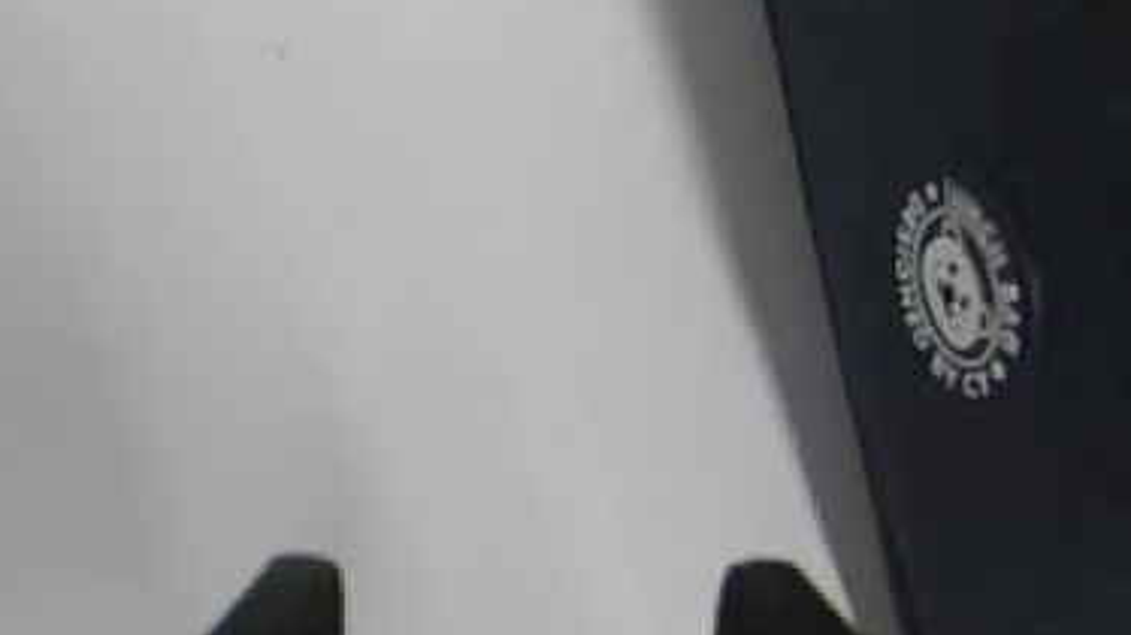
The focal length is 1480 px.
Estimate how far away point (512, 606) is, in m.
0.279
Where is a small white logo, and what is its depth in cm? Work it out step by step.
Position in the image: (963, 294)
Opposite edges: (921, 189), (993, 388)
Size in pixels = sqrt((993 - 921)^2 + (388 - 189)^2) = 212 px
Actual size ≈ 3.5 cm
Depth = focal length * actual size / size in pixels = 1480 * 3.5 / 212 = 24.4 cm
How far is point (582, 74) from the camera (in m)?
0.326
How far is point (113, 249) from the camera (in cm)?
29.8
